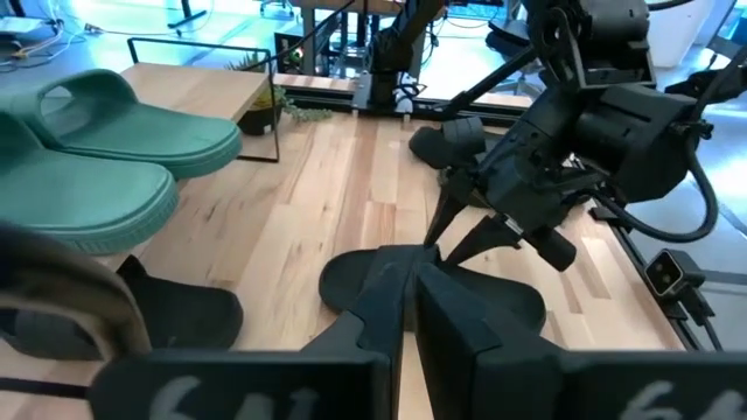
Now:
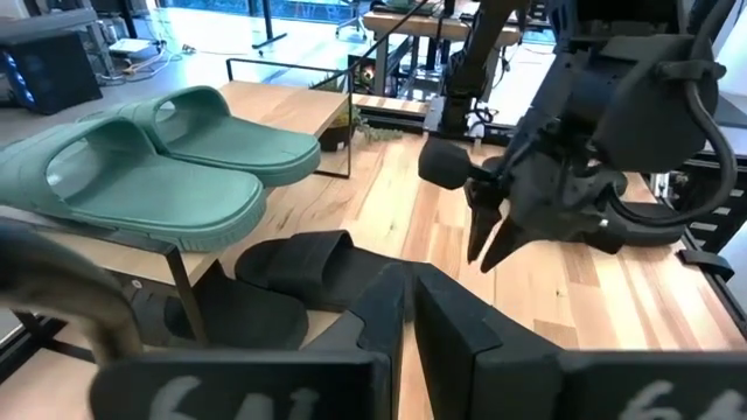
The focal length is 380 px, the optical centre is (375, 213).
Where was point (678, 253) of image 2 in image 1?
[590, 211]
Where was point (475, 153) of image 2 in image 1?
[405, 129]
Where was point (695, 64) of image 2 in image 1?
moved
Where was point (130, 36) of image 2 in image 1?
[16, 15]
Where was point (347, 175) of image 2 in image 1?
[276, 159]
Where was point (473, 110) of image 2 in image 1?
[399, 85]
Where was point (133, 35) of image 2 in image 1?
[20, 13]
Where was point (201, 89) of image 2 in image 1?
[98, 73]
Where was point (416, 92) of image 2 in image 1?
[348, 70]
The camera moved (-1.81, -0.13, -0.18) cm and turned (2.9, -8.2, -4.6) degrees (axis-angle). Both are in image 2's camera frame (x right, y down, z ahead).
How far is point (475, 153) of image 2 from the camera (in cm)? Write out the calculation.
In image 1: (405, 129)
Lens distortion: small
With the camera's turn undone = (405, 129) rotated by (-2.9, 8.2, 4.6) degrees = (466, 152)
Shift in x = 466 - 475 = -9 px, too small to triangulate
Estimated depth ≈ 76.1 cm
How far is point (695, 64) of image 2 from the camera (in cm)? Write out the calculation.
In image 1: it moved, so can't triangulate
Estimated depth ≈ 19.7 cm
